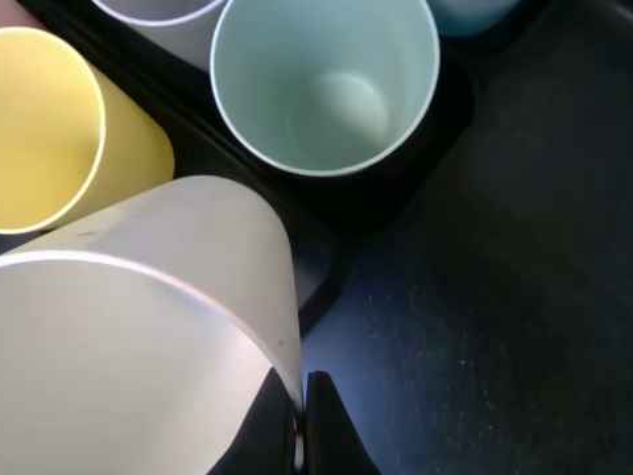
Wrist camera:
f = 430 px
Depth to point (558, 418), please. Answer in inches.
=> 8.5 inches
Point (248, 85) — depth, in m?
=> 0.162 meters
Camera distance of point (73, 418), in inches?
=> 4.1 inches
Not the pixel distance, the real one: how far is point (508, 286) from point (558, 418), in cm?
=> 7.0 centimeters
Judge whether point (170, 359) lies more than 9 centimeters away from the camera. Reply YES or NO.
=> YES
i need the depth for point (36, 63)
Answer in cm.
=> 16.2 centimeters
